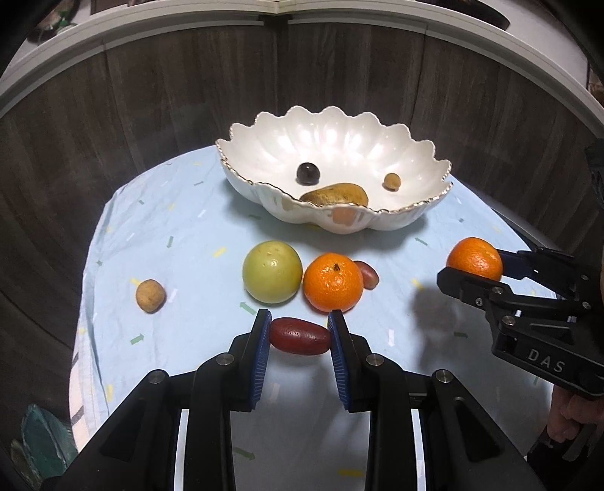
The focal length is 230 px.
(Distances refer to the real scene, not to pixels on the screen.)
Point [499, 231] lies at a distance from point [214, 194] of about 40 cm.
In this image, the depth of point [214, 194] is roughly 28 cm.
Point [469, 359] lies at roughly 14 cm from the camera.
